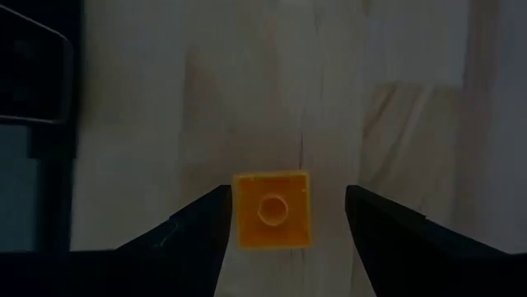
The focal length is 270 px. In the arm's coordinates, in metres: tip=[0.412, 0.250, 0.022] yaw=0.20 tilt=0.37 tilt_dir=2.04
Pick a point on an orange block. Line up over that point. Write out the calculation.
Orange block: pixel (272, 194)
Spot straight below the gripper: (292, 194)
Error right in the picture ≈ -0.008 m
Error up in the picture ≈ 0.001 m
Picture right, in the arm's axes = (cos(yaw), sin(yaw)) = (cos(0.20), sin(0.20)) = (0.980, 0.199)
Picture up, in the arm's axes = (-sin(yaw), cos(yaw)) = (-0.199, 0.980)
Move = error right × picture right + error up × picture up = -0.008 × (0.980, 0.199) + 0.001 × (-0.199, 0.980) = (-0.008, -0.001) m
New position = tip + move = (0.412, 0.250) + (-0.008, -0.001) = (0.404, 0.249) m
Distance to move = √((-0.008)² + (-0.001)²) = 0.008 m
Lined up before moving (within 0.02 m)? 0.008 < 0.02, so yes
